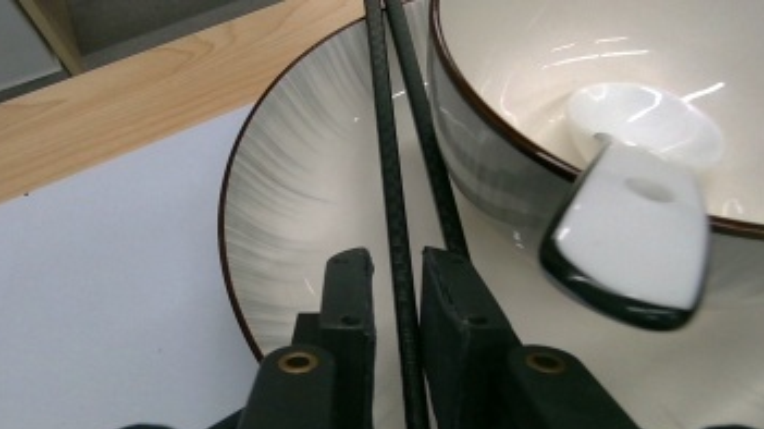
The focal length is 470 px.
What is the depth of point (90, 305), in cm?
15.6
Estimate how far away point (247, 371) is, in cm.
14.1
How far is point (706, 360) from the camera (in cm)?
12.3
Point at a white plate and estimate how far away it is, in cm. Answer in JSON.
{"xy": [704, 375], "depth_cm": 12.1}
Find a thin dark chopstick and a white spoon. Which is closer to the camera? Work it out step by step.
Thin dark chopstick: pixel (392, 186), depth ≈ 11.0 cm
White spoon: pixel (625, 238), depth ≈ 5.5 cm
Comparison: 5.5 < 11.0
Answer: white spoon
